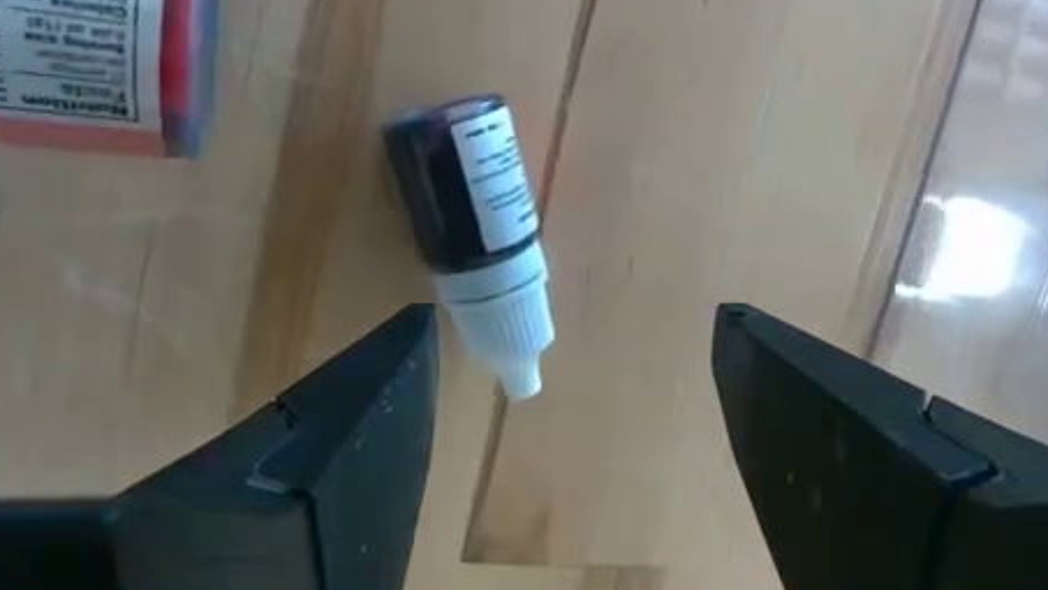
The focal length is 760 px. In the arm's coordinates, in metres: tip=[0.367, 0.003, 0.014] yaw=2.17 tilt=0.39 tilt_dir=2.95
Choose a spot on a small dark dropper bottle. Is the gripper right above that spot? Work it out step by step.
Small dark dropper bottle: pixel (470, 237)
Going straight down, the gripper lands at: (563, 325)
Error right in the picture ≈ -0.016 m
Error up in the picture ≈ 0.015 m
Picture right, in the arm's axes = (cos(yaw), sin(yaw)) = (cos(2.17), sin(2.17)) = (-0.564, 0.826)
Picture up, in the arm's axes = (-sin(yaw), cos(yaw)) = (-0.826, -0.564)
Move = error right × picture right + error up × picture up = -0.016 × (-0.564, 0.826) + 0.015 × (-0.826, -0.564) = (-0.003, -0.022) m
New position = tip + move = (0.367, 0.003) + (-0.003, -0.022) = (0.364, -0.019) m
Distance to move = √((-0.003)² + (-0.022)²) = 0.022 m
Lined up (within 0.02 m)? 0.022 ≥ 0.02, so no
